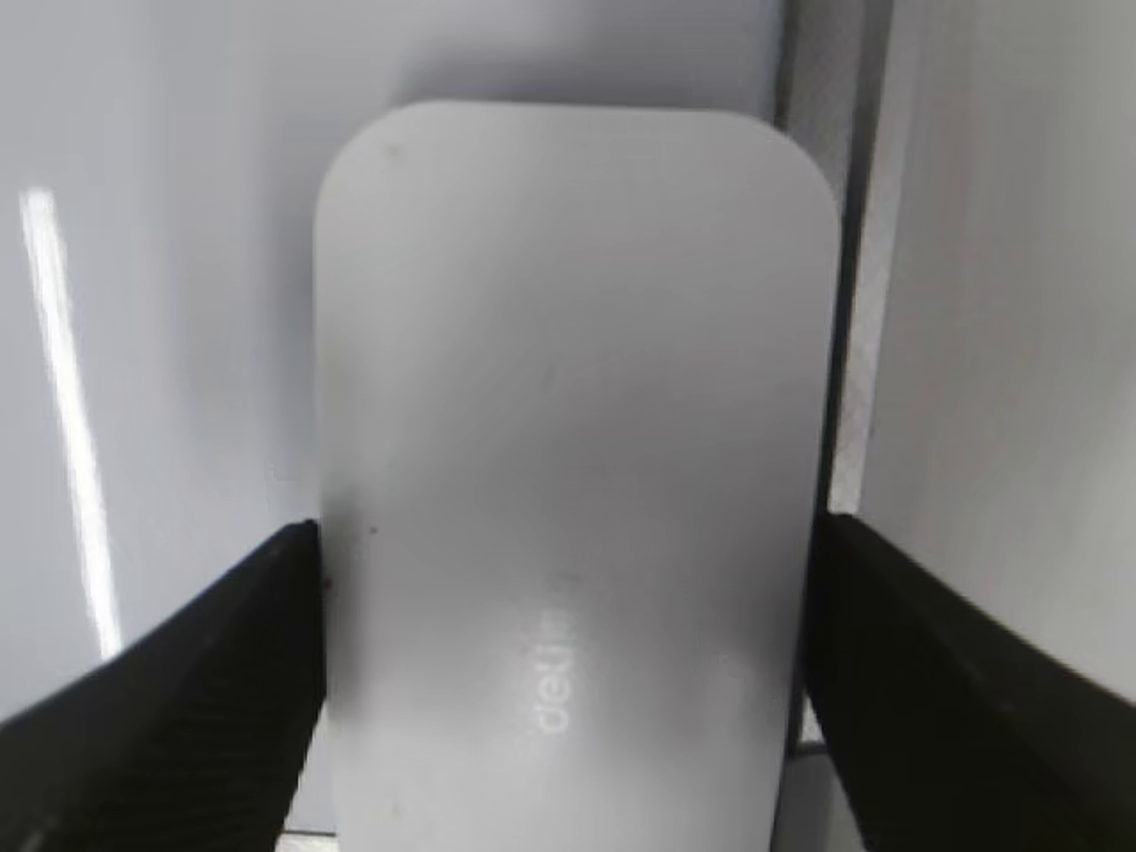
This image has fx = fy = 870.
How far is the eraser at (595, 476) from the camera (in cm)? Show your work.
True size ≈ 6.2 cm
Opposite edges: (322, 476), (817, 476)
Apparent size = 817 - 322 = 495 px
Distance = focal length · true size / apparent size = 870 · 6.2 / 495 = 10.9 cm
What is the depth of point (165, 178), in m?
0.140
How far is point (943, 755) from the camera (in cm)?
8.3
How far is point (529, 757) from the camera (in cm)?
11.6
